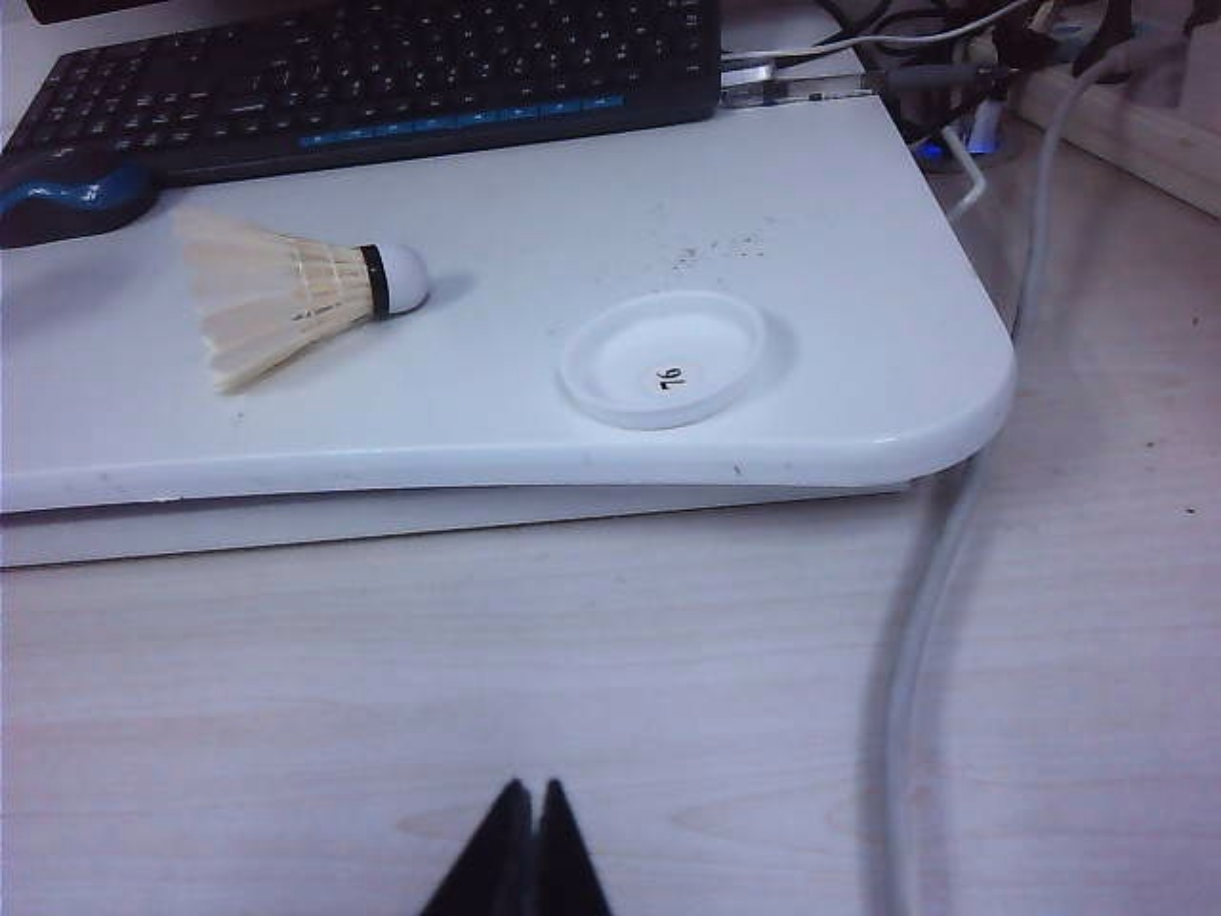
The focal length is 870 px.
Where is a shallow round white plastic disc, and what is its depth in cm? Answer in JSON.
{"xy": [666, 355], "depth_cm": 29.4}
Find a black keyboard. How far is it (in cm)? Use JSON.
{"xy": [365, 79], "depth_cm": 49.4}
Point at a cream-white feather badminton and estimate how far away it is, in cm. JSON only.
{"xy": [289, 291], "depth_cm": 32.1}
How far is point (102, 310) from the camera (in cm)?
39.7
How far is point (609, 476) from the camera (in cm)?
26.5
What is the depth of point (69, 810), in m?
0.255
